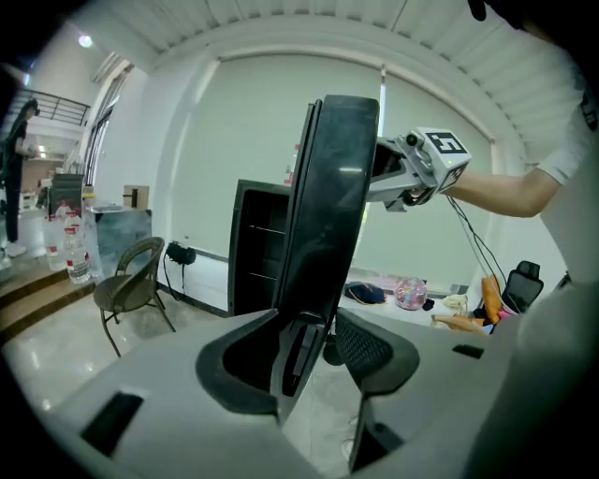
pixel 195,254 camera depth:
109.4 centimeters.
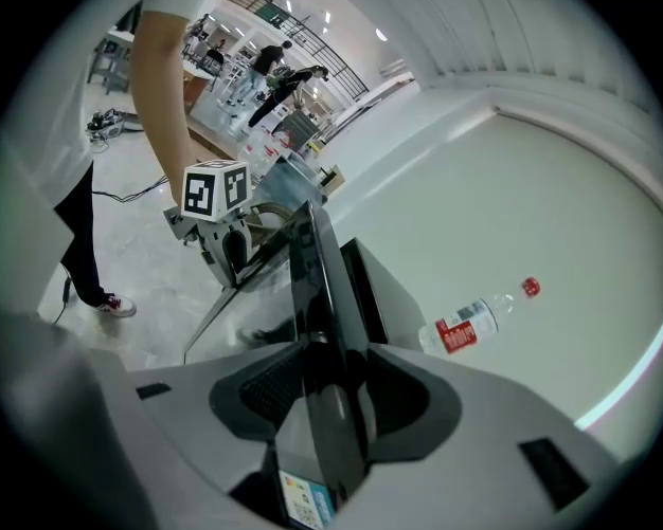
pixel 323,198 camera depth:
129.9 centimeters.
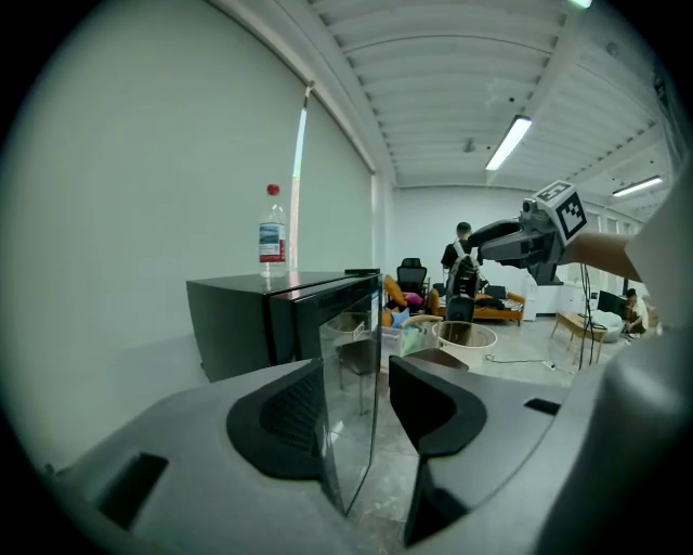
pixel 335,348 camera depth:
24.0 centimeters.
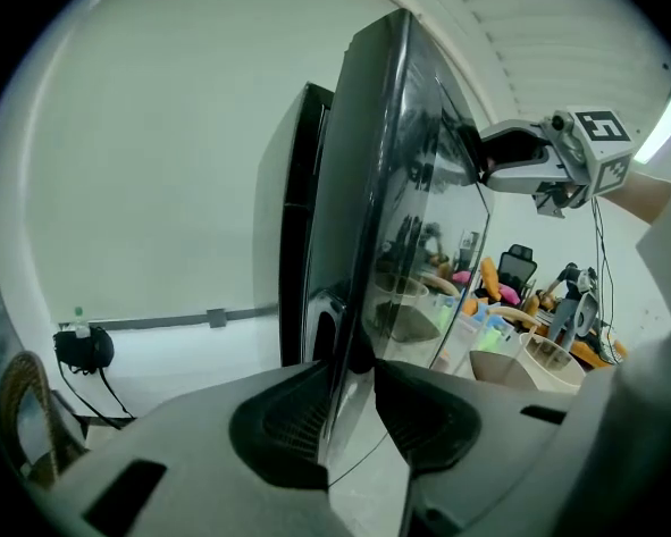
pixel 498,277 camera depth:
171.3 centimeters.
